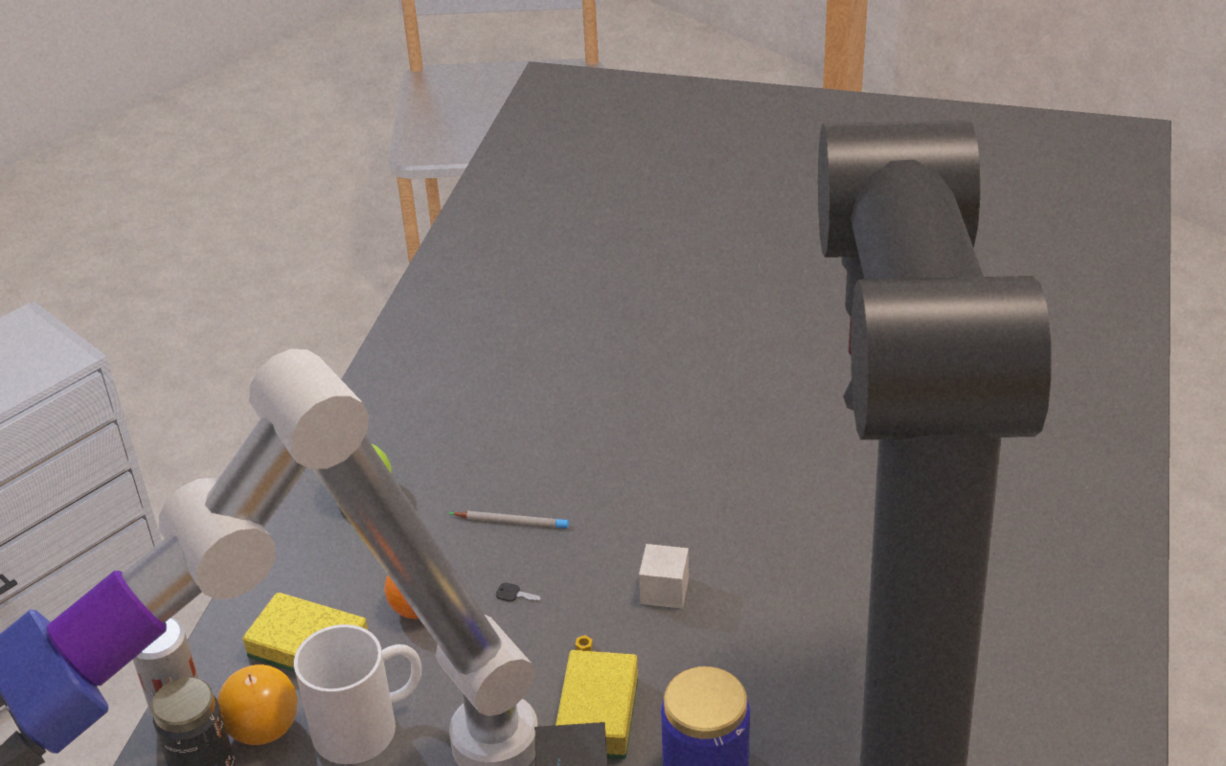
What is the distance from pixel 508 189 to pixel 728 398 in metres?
0.56

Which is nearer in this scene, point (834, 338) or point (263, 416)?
point (263, 416)

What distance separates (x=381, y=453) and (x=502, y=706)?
0.43 m

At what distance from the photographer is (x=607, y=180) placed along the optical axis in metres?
2.40

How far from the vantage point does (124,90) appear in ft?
14.52

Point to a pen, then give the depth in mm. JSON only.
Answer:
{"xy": [513, 519], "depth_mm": 1862}

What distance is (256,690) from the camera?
1.61 metres

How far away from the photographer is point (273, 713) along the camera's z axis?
1.61m

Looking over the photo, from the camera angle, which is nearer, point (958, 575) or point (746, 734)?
point (958, 575)

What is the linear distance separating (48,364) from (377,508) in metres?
1.57

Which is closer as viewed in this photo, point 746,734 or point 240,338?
point 746,734

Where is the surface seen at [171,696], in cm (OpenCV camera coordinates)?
(-40.9, 29.1, 155.5)

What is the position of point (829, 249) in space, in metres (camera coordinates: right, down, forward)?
(0.173, -0.107, 1.340)

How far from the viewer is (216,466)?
10.999ft

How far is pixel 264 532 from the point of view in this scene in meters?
1.26

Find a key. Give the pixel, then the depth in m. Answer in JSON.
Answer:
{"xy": [513, 593], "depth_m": 1.783}

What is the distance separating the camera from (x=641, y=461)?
1.94 metres

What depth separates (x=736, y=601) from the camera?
1765 millimetres

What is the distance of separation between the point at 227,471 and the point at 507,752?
46.8cm
